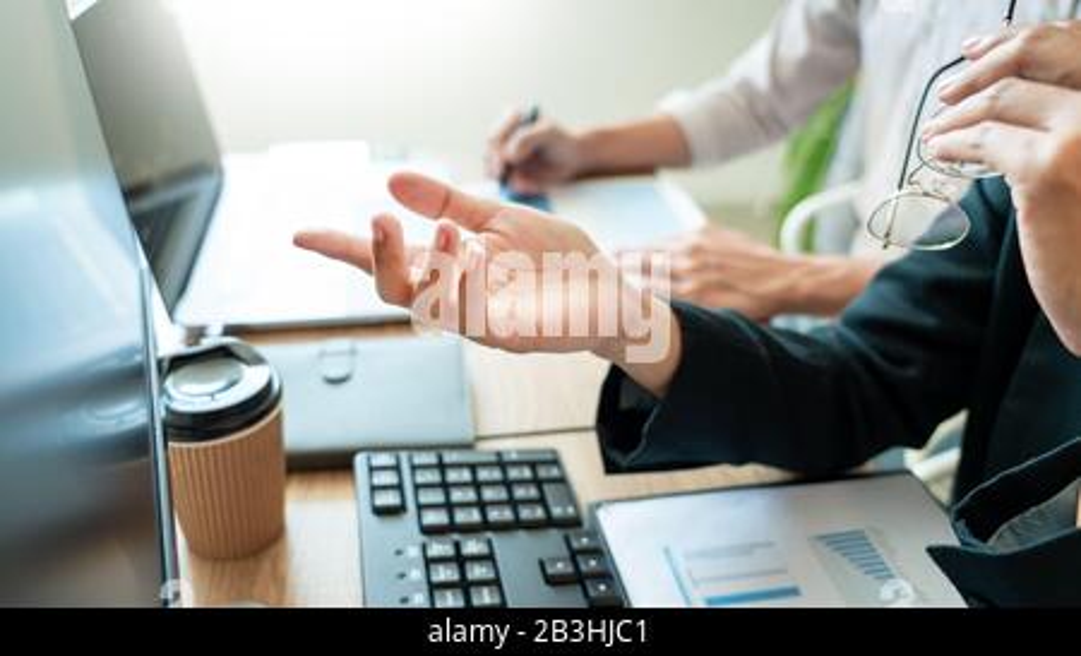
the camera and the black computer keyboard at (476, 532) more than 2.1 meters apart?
no
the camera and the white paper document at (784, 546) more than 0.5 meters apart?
yes
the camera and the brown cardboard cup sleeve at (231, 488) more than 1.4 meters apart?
no
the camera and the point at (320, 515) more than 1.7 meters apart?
no
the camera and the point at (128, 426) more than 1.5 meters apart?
no
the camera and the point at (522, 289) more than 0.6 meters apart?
yes
